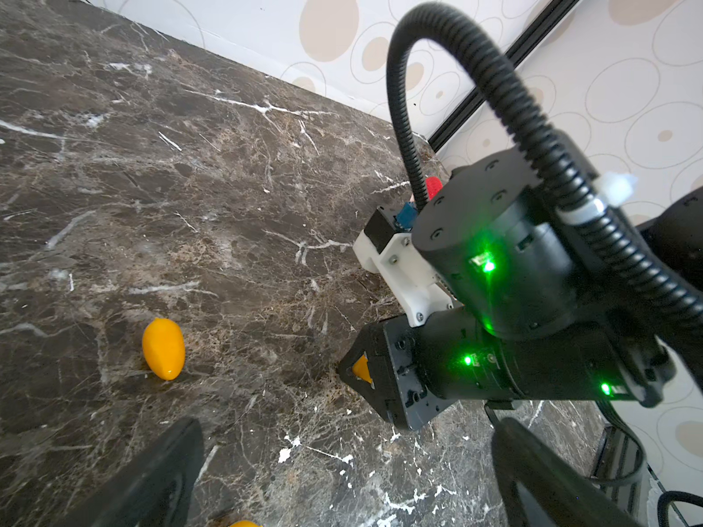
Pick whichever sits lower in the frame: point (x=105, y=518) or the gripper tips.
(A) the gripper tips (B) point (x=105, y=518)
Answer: (B) point (x=105, y=518)
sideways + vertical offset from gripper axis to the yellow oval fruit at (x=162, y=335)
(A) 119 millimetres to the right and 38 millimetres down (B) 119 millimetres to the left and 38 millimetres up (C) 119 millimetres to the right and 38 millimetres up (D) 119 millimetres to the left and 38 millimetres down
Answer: (D) 119 millimetres to the left and 38 millimetres down
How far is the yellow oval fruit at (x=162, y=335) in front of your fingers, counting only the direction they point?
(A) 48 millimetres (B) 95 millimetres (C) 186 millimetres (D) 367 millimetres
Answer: (B) 95 millimetres
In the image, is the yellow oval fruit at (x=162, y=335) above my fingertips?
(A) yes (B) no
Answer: (A) yes
